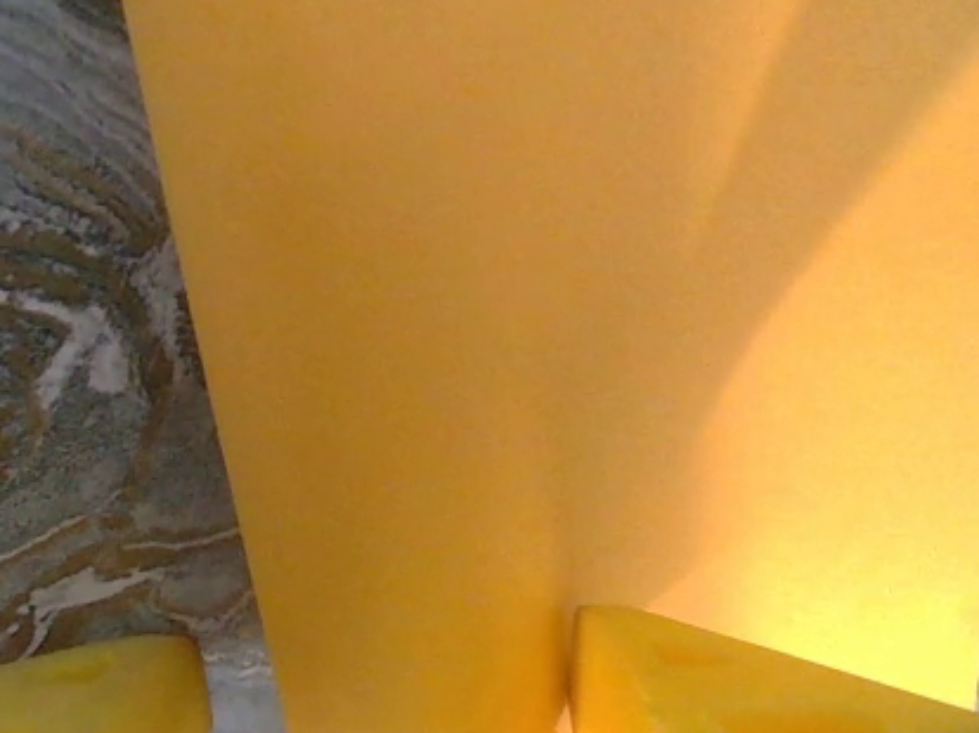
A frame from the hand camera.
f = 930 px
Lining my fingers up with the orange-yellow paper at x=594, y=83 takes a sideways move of 2.0 cm right.
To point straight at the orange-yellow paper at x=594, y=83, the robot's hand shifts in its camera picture up.
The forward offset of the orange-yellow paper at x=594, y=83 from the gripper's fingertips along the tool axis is 1.3 cm.
